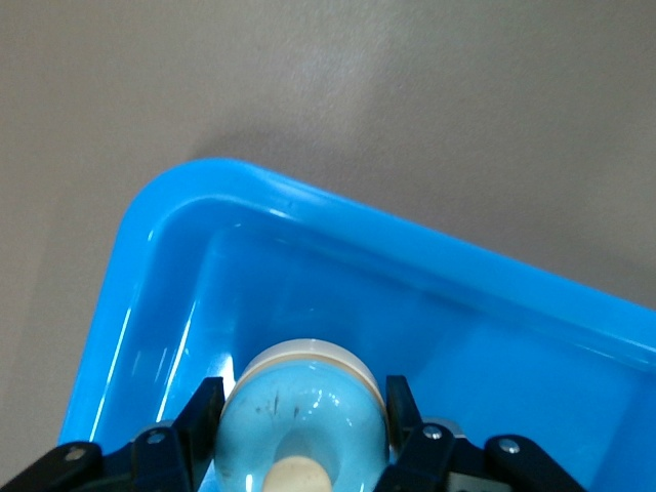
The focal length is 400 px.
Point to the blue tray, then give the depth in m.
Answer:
[308, 209], 0.130 m

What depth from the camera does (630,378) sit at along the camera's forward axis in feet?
0.557

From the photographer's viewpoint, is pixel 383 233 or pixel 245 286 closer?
pixel 383 233

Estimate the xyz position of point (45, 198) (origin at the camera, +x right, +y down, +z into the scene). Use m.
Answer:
(-0.118, -0.020, 0.163)

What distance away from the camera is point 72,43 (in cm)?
15.4

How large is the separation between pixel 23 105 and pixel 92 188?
0.137 ft

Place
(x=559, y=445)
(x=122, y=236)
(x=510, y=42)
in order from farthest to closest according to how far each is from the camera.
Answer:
(x=559, y=445), (x=510, y=42), (x=122, y=236)

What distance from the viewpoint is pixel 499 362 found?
0.554ft

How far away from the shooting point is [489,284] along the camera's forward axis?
13.3 cm

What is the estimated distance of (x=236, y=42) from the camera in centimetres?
15.4

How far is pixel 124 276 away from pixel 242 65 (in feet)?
0.300

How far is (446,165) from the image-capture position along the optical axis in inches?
6.31

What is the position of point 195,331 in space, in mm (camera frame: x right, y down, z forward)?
(-57, 36, 168)

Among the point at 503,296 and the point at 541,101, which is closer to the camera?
the point at 503,296

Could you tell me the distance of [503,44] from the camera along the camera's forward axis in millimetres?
153

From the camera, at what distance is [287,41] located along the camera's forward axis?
154mm

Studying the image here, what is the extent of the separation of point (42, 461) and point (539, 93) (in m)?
0.202

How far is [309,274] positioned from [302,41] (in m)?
0.092
